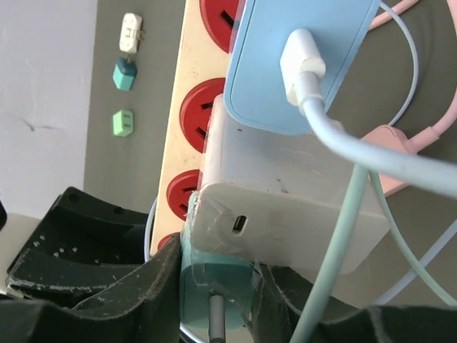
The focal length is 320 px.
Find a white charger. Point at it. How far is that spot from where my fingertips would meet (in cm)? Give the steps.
Where the fingertips would meet: pixel (218, 241), depth ~ 14.9 cm
White charger: pixel (272, 187), depth ~ 9.1 cm
Forward = object depth - fingertip depth = 9.1 - 14.9 = -5.8 cm
Right of the fingertips ~ 1.7 cm
Down from the fingertips ~ -2.3 cm
Straight-line distance = sqrt(forward**2 + right**2 + down**2) = sqrt((-5.8)**2 + 1.7**2 + (-2.3)**2) = 6.5 cm
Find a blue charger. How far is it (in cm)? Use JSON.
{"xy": [337, 24], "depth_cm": 8.7}
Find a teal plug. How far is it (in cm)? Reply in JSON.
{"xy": [207, 273], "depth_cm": 11.1}
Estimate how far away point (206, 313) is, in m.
0.121
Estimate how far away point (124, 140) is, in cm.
63.1
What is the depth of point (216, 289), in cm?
11.5
